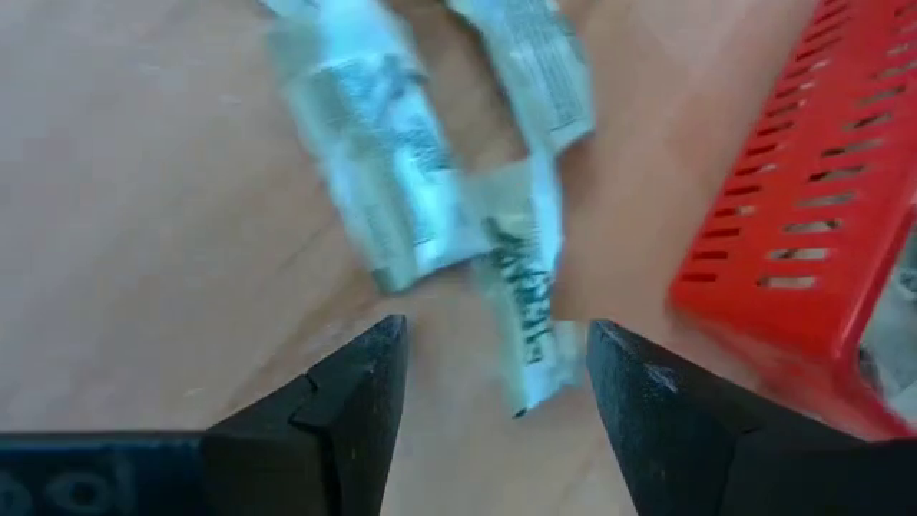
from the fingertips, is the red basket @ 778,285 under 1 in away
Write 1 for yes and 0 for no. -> 0
